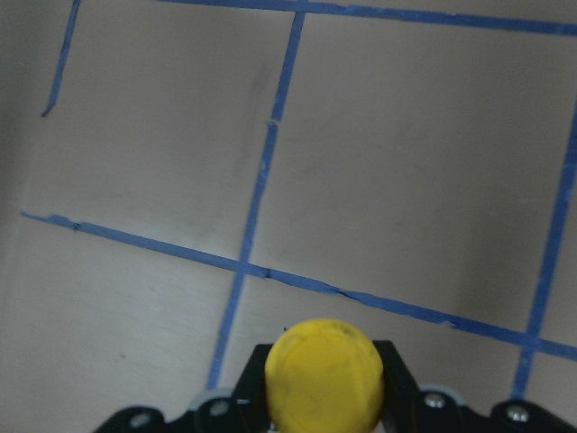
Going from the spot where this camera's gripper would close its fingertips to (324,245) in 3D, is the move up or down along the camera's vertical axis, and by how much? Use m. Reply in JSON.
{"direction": "up", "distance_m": 0.033}

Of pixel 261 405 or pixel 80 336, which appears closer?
pixel 261 405

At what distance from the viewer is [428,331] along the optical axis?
1.090ft

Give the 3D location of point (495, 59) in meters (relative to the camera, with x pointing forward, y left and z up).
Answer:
(0.328, -0.161, 0.123)

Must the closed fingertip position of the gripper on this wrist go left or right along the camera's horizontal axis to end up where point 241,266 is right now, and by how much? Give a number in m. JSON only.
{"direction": "left", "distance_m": 0.056}

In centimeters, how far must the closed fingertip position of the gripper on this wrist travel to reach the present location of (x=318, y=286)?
19.6

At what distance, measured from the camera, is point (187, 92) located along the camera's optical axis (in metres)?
0.395

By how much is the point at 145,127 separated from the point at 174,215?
91mm

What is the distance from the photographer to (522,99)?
32.2 centimetres

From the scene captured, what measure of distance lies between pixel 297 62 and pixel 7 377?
1.406ft

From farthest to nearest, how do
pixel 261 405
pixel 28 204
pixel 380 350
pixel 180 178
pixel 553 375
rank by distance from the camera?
pixel 28 204
pixel 180 178
pixel 553 375
pixel 380 350
pixel 261 405

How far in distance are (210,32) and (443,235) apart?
0.910 ft

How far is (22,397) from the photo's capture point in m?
0.423

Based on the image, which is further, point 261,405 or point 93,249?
point 93,249

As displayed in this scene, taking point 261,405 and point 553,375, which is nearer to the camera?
point 261,405

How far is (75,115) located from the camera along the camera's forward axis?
16.74 inches

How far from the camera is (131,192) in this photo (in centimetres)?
40.4

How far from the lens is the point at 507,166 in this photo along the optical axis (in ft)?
1.061

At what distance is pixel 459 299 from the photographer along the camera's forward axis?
0.328 m

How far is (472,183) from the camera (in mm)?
329

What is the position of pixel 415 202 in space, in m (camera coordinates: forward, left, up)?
(0.339, -0.101, 0.011)

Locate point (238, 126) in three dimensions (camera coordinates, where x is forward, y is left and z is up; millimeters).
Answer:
(380, 47, 81)

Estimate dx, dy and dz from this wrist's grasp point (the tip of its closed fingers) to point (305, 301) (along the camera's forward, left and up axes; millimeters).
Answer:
(197, -1, -15)

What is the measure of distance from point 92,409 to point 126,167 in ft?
0.774

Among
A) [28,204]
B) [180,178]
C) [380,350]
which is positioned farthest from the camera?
[28,204]

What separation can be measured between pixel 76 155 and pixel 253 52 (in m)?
0.207

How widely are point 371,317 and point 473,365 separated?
0.275ft
